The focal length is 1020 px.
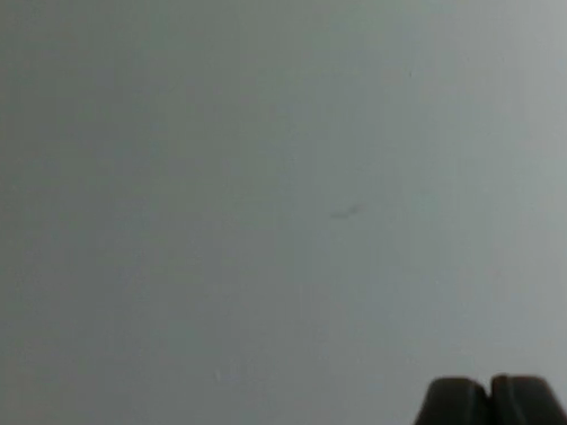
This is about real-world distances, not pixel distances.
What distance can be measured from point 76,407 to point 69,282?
4.3 centimetres

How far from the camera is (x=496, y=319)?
1.172ft

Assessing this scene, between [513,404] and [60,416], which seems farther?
[60,416]

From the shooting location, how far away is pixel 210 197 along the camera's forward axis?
364mm

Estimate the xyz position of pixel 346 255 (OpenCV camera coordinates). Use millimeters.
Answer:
(22, 15, 360)

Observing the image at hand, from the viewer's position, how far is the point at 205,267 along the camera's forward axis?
36.5 centimetres

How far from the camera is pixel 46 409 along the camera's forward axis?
37.1 centimetres

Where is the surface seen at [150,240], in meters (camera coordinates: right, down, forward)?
(-0.045, 0.010, 0.366)

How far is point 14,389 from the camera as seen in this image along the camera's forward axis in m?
0.372

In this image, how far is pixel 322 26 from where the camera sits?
0.358 metres

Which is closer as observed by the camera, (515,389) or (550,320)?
(515,389)

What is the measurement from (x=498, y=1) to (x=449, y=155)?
0.057 metres

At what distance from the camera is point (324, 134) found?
35.9 centimetres

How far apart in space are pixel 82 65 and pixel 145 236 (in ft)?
0.203

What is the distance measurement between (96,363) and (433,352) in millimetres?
116

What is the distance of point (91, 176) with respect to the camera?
1.204 ft

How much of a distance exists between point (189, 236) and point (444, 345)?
9.7cm

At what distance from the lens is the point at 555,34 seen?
1.154 ft

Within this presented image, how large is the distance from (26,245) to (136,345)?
1.99 inches

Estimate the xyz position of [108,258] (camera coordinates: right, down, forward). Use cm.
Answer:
(-5.9, 1.6, 36.8)

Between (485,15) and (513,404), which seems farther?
(485,15)
